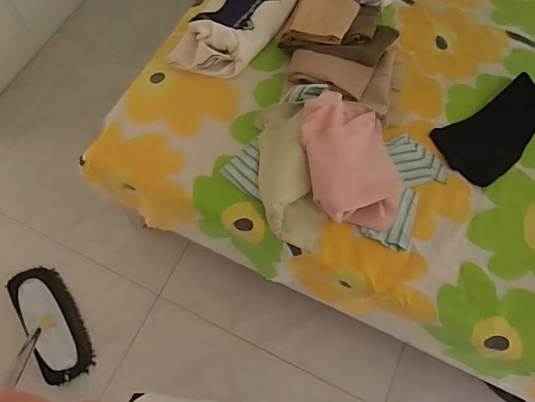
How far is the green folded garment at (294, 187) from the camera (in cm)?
103.2
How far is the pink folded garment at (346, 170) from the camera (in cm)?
104.0
